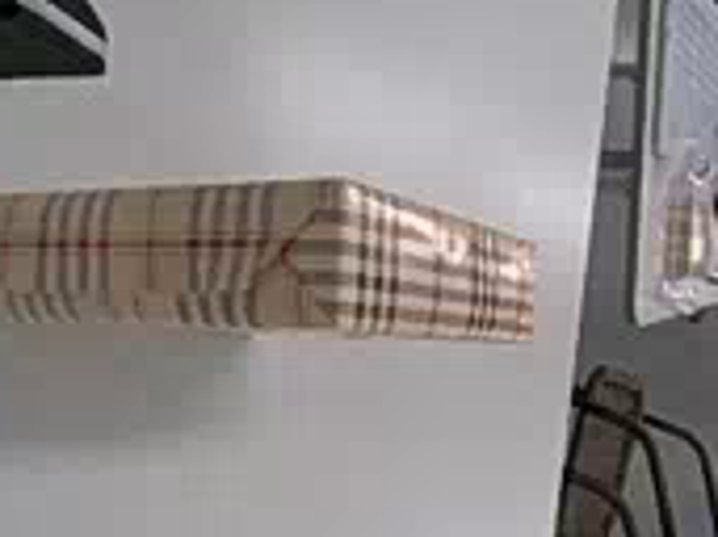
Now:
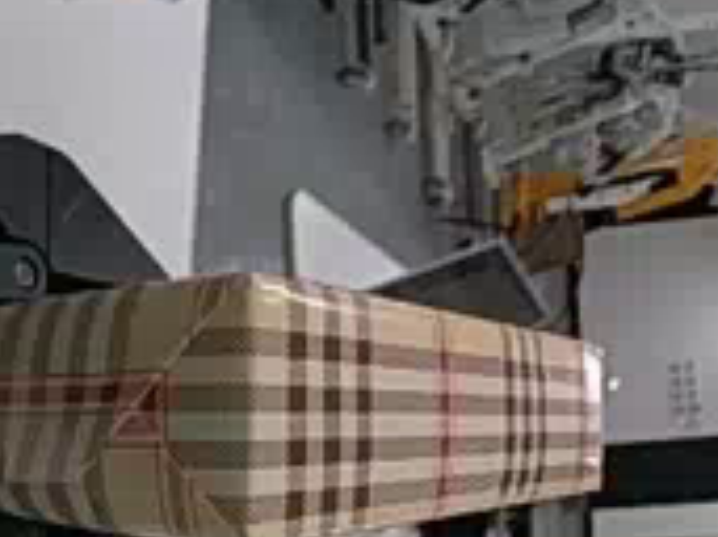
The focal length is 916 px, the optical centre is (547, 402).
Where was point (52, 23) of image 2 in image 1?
out of view
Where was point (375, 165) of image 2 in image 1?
out of view
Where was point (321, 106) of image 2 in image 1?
out of view
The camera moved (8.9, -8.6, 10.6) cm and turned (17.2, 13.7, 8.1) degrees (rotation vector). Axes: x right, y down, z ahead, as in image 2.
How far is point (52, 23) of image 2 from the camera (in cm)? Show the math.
Match in image 1: out of view, so can't triangulate
Estimated depth ≈ 46.5 cm
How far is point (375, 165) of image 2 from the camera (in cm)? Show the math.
Match in image 1: out of view, so can't triangulate
Estimated depth ≈ 380.8 cm
